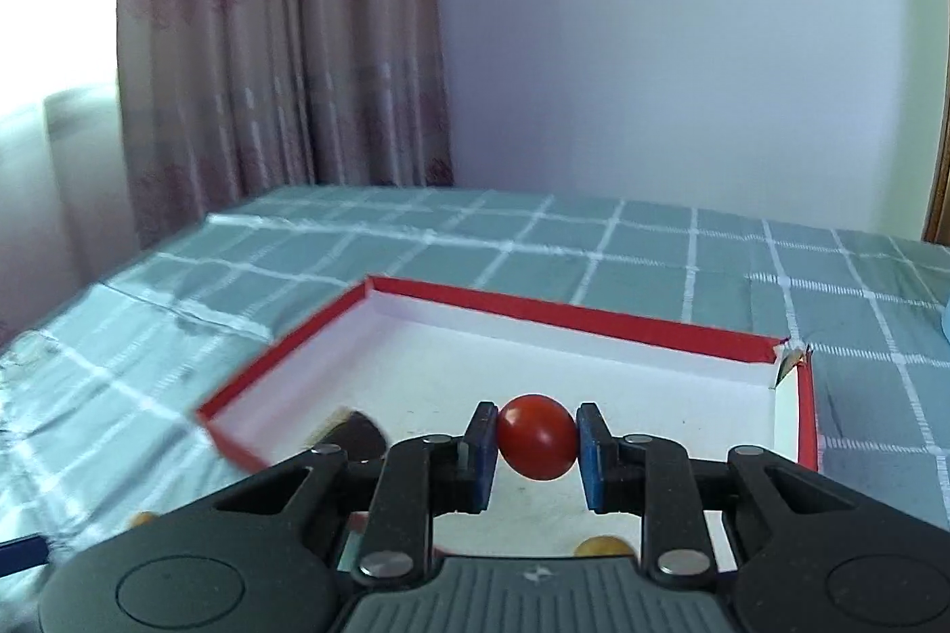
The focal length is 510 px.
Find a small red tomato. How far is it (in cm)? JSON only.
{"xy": [535, 446], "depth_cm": 11.9}
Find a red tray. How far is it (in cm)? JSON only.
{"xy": [610, 319], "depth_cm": 32.8}
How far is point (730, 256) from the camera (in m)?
0.483
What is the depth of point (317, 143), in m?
1.046
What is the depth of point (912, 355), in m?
0.321
